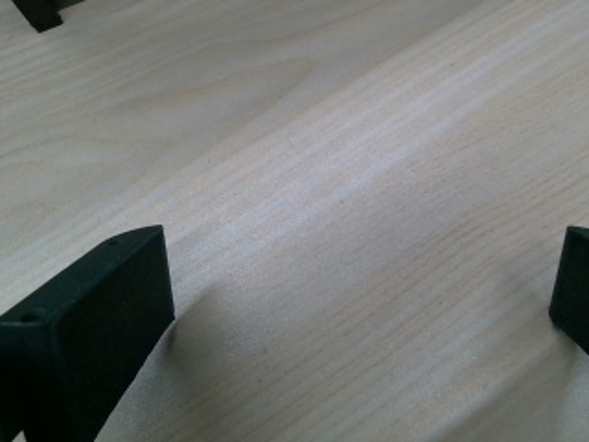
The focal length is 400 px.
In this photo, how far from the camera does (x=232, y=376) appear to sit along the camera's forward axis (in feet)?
0.390

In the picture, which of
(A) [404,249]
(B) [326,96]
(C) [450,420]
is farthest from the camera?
(B) [326,96]

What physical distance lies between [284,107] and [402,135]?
50 mm

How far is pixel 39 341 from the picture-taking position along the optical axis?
2.49 inches

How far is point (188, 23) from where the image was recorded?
20.3 centimetres

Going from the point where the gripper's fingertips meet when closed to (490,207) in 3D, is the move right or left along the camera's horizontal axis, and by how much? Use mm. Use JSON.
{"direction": "right", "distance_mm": 51}

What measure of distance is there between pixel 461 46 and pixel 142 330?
0.173 metres

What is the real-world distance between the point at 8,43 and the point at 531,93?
247 mm

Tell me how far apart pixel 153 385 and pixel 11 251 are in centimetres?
7.4

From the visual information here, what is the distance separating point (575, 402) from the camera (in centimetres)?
10.4

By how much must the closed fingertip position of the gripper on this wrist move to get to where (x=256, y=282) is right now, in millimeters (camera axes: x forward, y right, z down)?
(20, -30, 13)

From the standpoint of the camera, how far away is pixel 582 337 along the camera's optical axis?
0.084m

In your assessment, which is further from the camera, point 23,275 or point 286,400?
point 23,275

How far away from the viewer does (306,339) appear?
0.398 feet

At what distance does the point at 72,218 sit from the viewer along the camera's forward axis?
15.2 centimetres

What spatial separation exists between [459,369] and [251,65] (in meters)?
0.150

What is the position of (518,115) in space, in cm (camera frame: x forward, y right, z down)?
(15.4, 9.0, -4.3)

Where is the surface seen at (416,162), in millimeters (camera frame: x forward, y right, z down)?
(148, 46, -22)

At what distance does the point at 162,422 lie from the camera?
0.115 m

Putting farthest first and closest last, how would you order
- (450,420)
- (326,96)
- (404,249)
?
(326,96) → (404,249) → (450,420)

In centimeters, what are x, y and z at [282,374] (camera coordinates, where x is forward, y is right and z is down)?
(11.7, -0.3, 4.5)

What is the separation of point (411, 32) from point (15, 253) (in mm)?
186

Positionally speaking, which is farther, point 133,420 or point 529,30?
point 529,30

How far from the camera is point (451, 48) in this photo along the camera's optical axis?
0.575ft

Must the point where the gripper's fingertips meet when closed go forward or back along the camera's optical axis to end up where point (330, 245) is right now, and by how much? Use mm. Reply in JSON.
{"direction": "forward", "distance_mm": 23}

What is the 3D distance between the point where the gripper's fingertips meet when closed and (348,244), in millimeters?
23

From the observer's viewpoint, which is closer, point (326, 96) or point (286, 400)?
point (286, 400)
